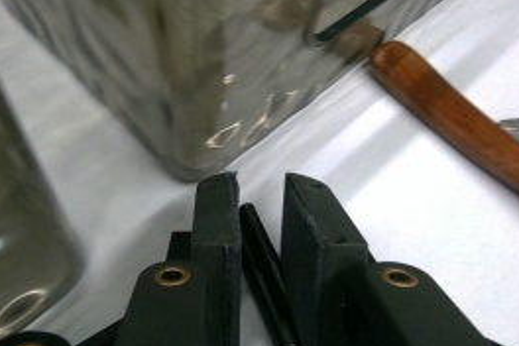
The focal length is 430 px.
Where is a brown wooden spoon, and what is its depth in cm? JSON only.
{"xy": [405, 73], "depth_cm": 13.8}
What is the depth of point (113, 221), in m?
0.116
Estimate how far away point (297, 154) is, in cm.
13.0
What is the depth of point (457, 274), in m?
0.115
